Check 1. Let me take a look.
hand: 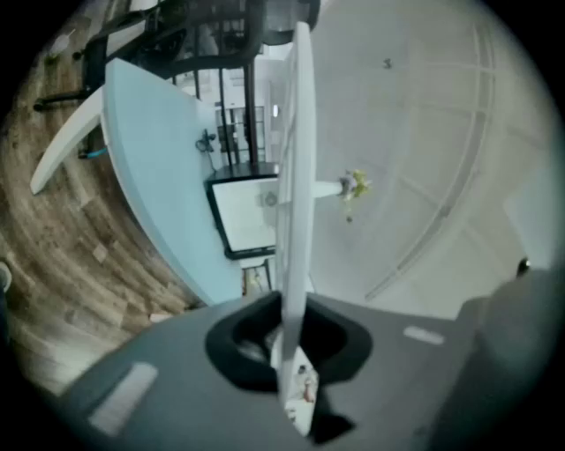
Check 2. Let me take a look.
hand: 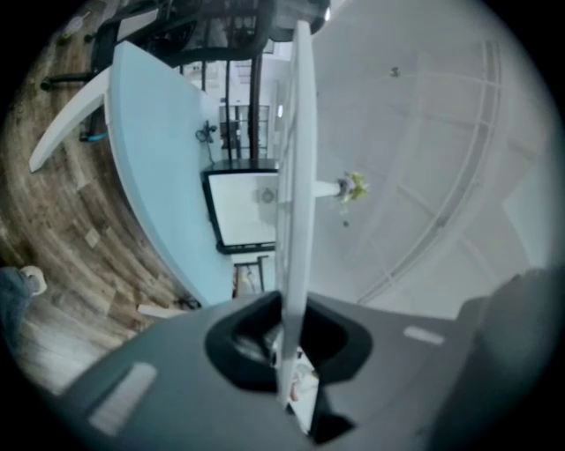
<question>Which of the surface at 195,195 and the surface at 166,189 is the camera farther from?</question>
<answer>the surface at 195,195</answer>
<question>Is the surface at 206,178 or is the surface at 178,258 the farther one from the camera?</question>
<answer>the surface at 206,178</answer>
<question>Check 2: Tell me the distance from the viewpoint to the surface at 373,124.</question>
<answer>2.12 m</answer>
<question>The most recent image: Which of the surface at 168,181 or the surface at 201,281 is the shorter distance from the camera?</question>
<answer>the surface at 168,181</answer>
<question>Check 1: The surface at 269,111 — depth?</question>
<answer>3.66 m</answer>
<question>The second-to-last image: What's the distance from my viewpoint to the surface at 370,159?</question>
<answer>2.54 m</answer>
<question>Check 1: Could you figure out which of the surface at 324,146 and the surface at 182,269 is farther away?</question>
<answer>the surface at 324,146</answer>
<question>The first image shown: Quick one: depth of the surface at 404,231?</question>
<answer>2.12 m</answer>
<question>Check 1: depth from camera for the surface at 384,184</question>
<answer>2.39 m</answer>
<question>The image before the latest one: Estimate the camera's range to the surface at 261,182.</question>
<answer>0.53 m</answer>
